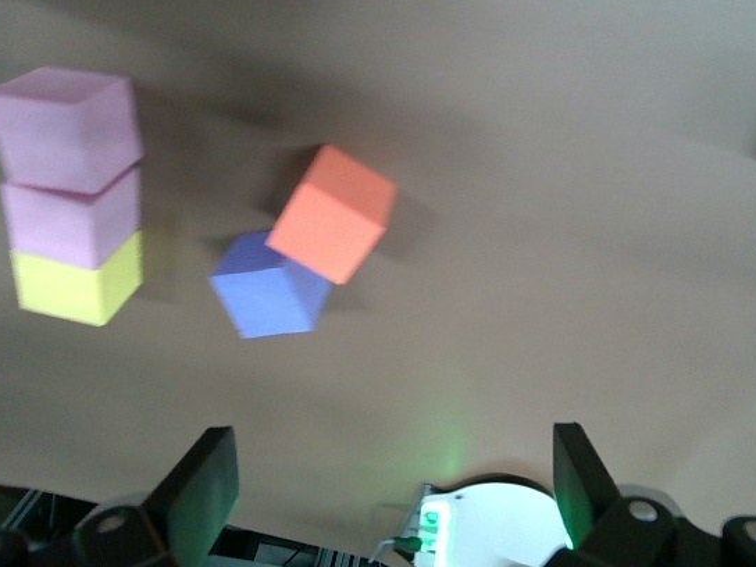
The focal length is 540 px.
If the photo were rotated 180 degrees, which side of the yellow block located at x=50, y=288 would the red block located at x=332, y=223 be on, left or right? left
If an outpainting tool extended the scene outward past the red block located at x=332, y=223, away from the pink block located at x=63, y=122, which border would grow, left or right? right
If the robot was trying to centre the yellow block located at x=50, y=288, did its aim overshoot to the left? no
Which side should I shove the pink block located at x=63, y=122 from, left or right, so it slides out of the frame across the more distant side edge? left
